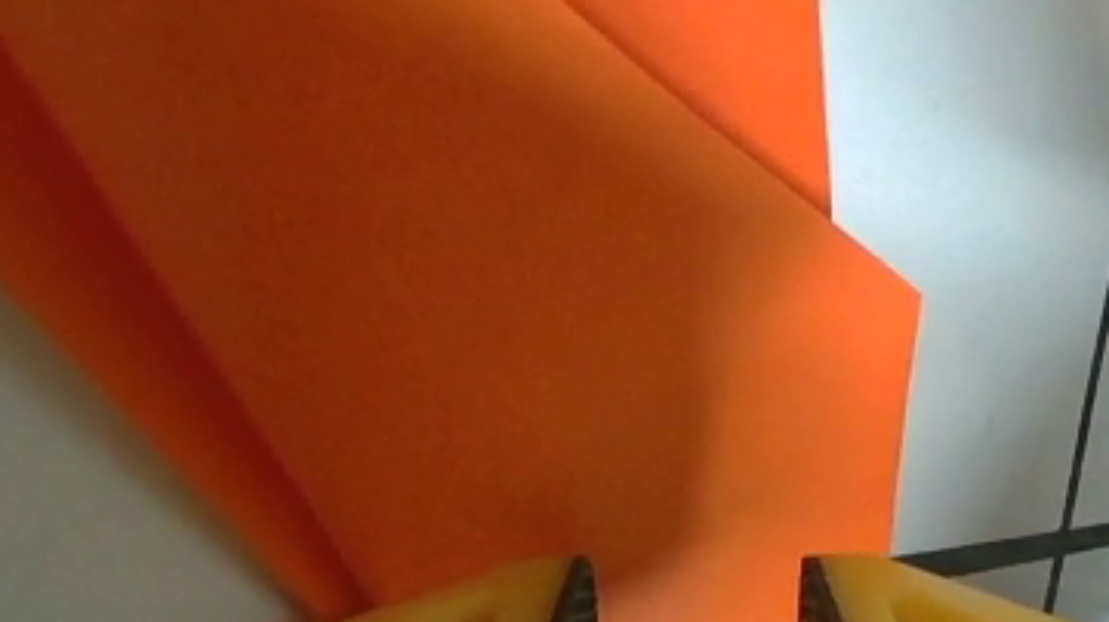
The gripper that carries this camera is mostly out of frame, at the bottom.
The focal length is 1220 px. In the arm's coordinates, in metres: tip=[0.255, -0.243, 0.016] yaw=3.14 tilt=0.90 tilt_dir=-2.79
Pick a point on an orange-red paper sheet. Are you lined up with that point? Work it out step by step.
Orange-red paper sheet: at (454, 210)
Where the gripper would land, going straight down: (649, 586)
Error right in the picture: about -0.017 m
Error up in the picture: about 0.034 m
Picture right, in the arm's axes = (cos(yaw), sin(yaw)) = (cos(3.14), sin(3.14)) = (-1.000, 0.002)
Picture up, in the arm's axes = (-sin(yaw), cos(yaw)) = (-0.002, -1.000)
Move = error right * picture right + error up * picture up = -0.017 * (-1.000, 0.002) + 0.034 * (-0.002, -1.000) = (0.017, -0.034) m
New position = tip + move = (0.255, -0.243) + (0.017, -0.034) = (0.272, -0.277) m
Distance to move = sqrt(0.017^2 + (-0.034)^2) = 0.038 m
Lined up (within 0.02 m)? 0.038 >= 0.02, so no
